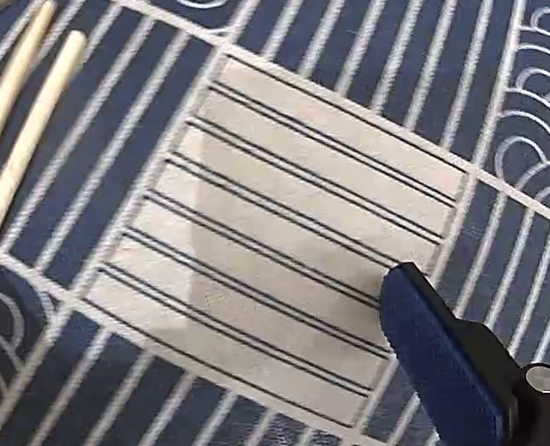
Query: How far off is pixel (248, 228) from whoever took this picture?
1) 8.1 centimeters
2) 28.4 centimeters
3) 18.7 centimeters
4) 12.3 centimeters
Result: 4) 12.3 centimeters
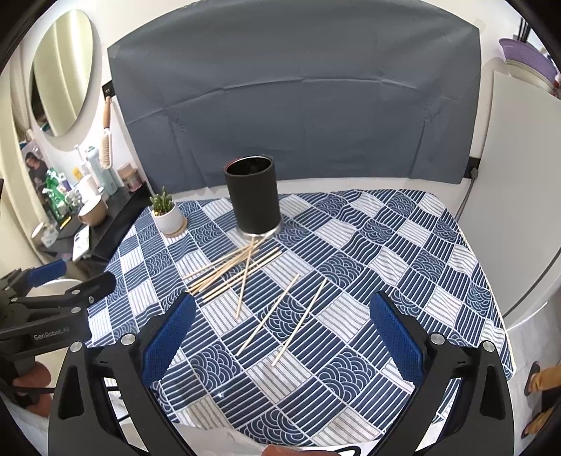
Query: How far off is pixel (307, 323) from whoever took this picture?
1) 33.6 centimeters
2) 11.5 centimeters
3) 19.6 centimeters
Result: 1) 33.6 centimeters
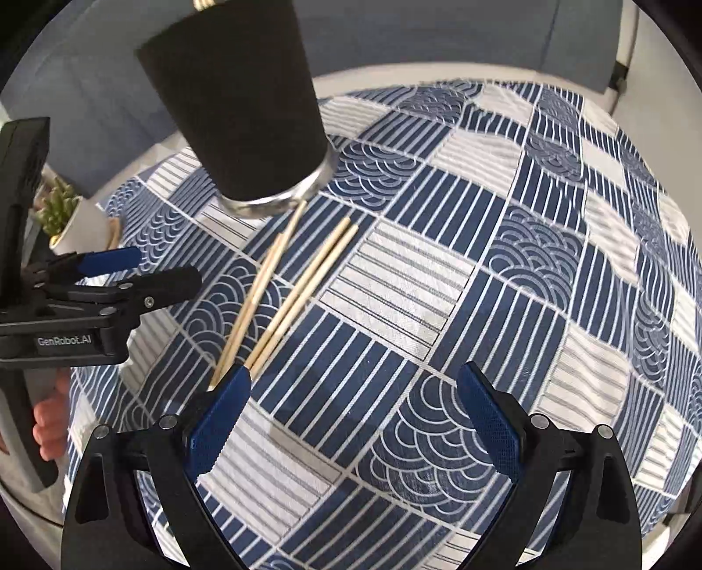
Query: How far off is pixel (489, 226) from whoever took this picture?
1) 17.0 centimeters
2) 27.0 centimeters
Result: 1) 17.0 centimeters
